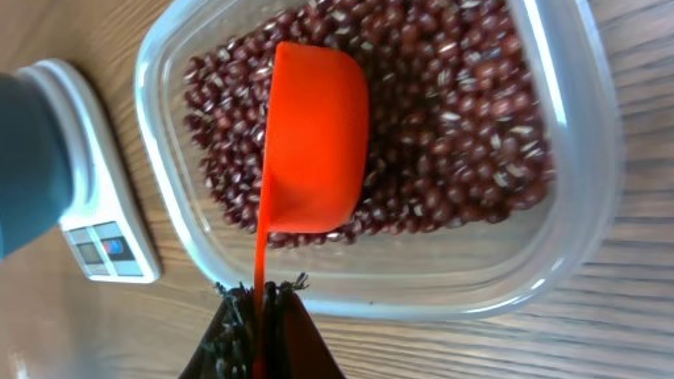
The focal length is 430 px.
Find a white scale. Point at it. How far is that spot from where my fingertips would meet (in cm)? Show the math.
Where the fingertips would meet: pixel (273, 313), depth ≈ 9.5 cm
White scale: pixel (100, 223), depth ≈ 38.5 cm
Ahead = object depth - fingertip depth = 38.5 - 9.5 = 29.0 cm
Right of the fingertips ≈ -15.7 cm
Down from the fingertips ≈ 2.6 cm
Straight-line distance = √(ahead² + right² + down²) = √(29.0² + (-15.7)² + 2.6²) = 33.1 cm
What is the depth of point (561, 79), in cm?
8.1
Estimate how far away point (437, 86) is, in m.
0.13
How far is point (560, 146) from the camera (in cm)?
8.4
